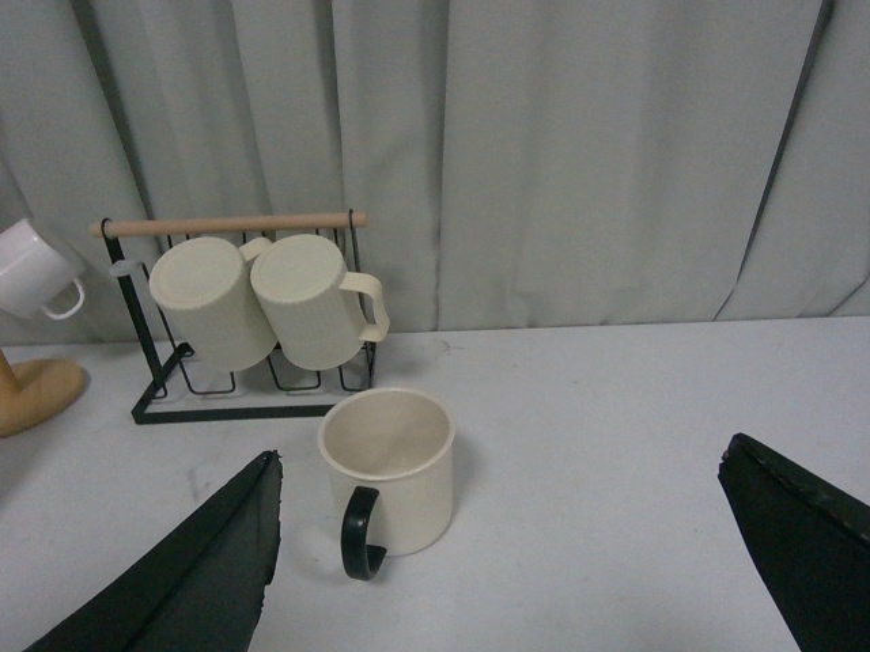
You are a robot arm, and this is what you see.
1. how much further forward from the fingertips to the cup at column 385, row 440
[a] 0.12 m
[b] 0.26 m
b
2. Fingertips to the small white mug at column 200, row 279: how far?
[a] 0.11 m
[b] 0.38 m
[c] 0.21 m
b
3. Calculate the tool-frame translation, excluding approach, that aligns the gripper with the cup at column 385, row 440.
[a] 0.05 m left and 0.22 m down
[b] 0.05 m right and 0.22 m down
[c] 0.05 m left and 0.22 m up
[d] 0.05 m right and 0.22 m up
a
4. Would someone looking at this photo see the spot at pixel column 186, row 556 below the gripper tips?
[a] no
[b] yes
b
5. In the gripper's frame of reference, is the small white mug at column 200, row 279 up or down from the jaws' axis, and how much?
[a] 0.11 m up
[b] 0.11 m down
b
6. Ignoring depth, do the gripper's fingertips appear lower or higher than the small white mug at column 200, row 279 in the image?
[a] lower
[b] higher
a
